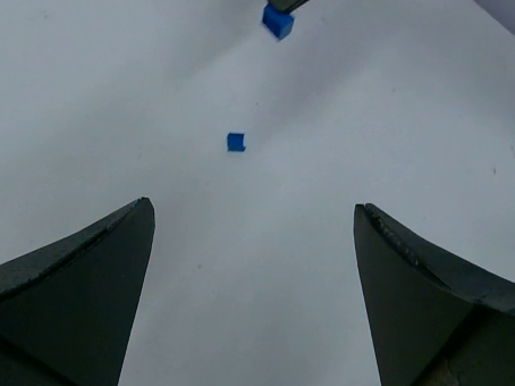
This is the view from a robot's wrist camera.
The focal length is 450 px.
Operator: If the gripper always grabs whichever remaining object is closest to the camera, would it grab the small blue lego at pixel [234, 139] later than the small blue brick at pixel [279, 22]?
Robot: yes
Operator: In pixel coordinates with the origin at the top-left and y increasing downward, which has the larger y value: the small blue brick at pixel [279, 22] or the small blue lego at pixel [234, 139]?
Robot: the small blue lego
